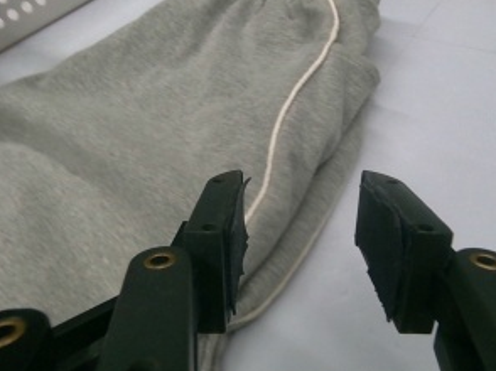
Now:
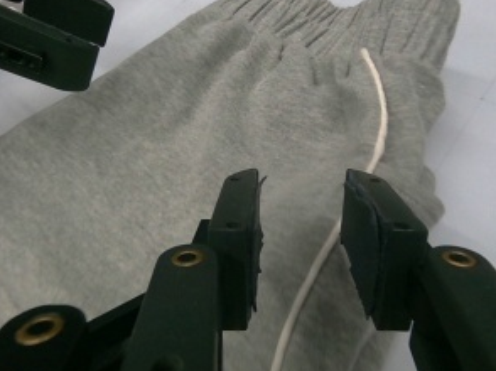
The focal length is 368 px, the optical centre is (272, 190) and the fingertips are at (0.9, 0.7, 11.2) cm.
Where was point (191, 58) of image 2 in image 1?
[198, 7]
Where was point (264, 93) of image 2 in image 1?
[252, 26]
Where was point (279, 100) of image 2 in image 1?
[263, 28]
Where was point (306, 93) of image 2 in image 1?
[284, 20]
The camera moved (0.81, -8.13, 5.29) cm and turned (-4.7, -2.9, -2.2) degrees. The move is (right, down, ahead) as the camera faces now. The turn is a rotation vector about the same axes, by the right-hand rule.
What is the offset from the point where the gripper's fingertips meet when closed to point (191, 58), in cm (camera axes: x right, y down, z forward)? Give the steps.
Same point in image 1: (198, 7)
Lens distortion: small
Without the rotation = (198, 7) rotated by (4.7, 2.9, 2.2) degrees = (222, -33)
Parallax in y = -33 - 58 = -91 px
Pixels from centre = -33 - 190 = -223 px
Depth = (focal length * move down - pixels from centre * move ahead) / parallax = (368 * (-8.13) - (-223) * 5.29) / (-91) = (-2991.84 - (-1179.67)) / (-91) = -1812.17 / (-91) = 19.9 cm
Right of the camera = (x - centre x) * depth / focal length = (191 - 272) * 19.9 / 368 = -4.4 cm
Down from the camera = (y - centre y) * depth / focal length = (58 - 190) * 19.9 / 368 = -7.1 cm
From the fingertips = (right, down, depth) - fingertips = (-4.4, -7.1, 19.9) - (0.9, 0.7, 11.2) = (-5.3, -7.8, 8.7) cm
Between the fingers? no
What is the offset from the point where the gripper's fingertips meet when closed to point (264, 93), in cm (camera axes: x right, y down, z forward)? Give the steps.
Same point in image 1: (252, 26)
Lens distortion: small
Without the rotation = (252, 26) rotated by (4.7, 2.9, 2.2) degrees = (277, -12)
Parallax in y = -12 - 93 = -105 px
Pixels from centre = -12 - 190 = -202 px
Depth = (focal length * move down - pixels from centre * move ahead) / parallax = (368 * (-8.13) - (-202) * 5.29) / (-105) = (-2991.84 - (-1068.58)) / (-105) = -1923.26 / (-105) = 18.3 cm
Right of the camera = (x - centre x) * depth / focal length = (264 - 272) * 18.3 / 368 = -0.4 cm
Down from the camera = (y - centre y) * depth / focal length = (93 - 190) * 18.3 / 368 = -4.8 cm
From the fingertips = (right, down, depth) - fingertips = (-0.4, -4.8, 18.3) - (0.9, 0.7, 11.2) = (-1.3, -5.5, 7.1) cm
Between the fingers? no
